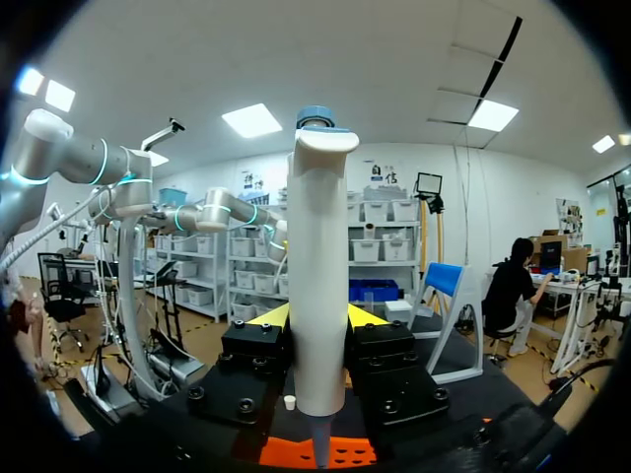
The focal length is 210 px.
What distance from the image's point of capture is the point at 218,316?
247.4 centimetres

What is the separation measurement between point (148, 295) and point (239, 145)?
11.269 ft

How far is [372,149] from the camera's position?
279.4 centimetres

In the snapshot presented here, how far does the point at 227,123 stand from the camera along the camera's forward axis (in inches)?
90.43

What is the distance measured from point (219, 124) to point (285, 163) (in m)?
1.192

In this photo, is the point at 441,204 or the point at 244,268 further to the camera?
the point at 244,268

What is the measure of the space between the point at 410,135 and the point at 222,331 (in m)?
3.588

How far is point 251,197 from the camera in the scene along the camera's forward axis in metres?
3.139

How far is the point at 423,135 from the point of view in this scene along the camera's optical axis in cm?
243.2

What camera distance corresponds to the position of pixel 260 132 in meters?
2.500

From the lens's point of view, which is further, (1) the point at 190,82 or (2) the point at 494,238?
(2) the point at 494,238

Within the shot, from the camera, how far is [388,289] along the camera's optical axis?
1983 mm

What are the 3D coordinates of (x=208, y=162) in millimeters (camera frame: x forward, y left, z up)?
(3400, 2109, 1291)

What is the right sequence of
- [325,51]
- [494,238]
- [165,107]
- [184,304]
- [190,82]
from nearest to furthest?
1. [325,51]
2. [190,82]
3. [165,107]
4. [494,238]
5. [184,304]

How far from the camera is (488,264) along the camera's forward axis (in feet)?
7.262

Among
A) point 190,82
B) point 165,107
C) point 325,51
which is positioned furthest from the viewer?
point 165,107

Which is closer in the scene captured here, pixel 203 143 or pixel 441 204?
pixel 441 204

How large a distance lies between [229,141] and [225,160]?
0.728m

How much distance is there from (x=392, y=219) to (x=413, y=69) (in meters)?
1.596

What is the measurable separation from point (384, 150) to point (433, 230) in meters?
1.319

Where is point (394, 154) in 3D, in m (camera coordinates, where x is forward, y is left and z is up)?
(2.712, -1.077, 1.088)

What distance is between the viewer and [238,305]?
236.4 centimetres

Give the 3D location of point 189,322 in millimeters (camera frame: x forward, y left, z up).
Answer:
(2231, 1774, -1266)
